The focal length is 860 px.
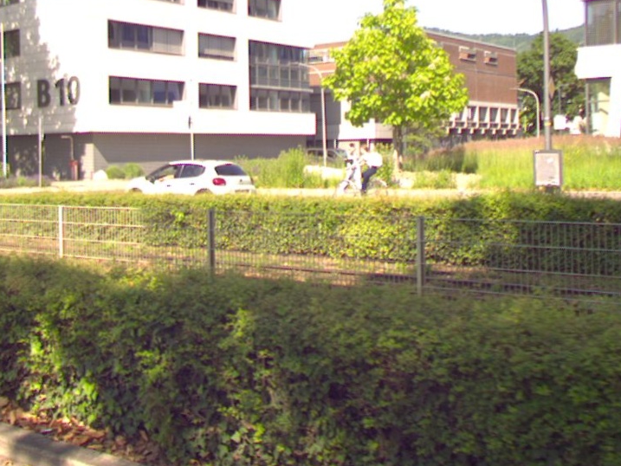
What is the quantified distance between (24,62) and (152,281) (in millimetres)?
45978

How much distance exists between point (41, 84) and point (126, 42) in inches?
228

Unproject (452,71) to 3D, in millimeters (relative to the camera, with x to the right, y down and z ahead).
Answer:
(5397, -6040, 33461)

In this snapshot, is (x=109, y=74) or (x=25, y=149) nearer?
(x=109, y=74)

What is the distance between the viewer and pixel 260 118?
2424 inches

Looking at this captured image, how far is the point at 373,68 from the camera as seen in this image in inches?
1279

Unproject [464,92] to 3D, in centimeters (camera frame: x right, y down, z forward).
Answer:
(701, -634, 4016)

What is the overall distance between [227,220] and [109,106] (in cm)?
3896

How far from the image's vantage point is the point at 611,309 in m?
7.82

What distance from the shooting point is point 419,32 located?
110 ft

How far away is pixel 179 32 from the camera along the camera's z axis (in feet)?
180

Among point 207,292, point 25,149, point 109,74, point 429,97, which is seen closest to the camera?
point 207,292

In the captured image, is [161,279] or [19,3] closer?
[161,279]

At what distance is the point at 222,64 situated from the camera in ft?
190

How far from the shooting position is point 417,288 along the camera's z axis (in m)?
9.69

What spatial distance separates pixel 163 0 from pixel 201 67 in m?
5.11

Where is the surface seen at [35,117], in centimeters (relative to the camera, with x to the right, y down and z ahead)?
(-1700, -691, 5170)

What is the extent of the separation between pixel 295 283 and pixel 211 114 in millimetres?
48523

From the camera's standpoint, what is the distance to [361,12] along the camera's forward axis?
115ft

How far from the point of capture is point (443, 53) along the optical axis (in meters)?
34.5

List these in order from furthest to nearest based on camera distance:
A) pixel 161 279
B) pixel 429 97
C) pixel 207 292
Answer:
pixel 429 97
pixel 161 279
pixel 207 292

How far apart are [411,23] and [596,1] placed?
447 inches
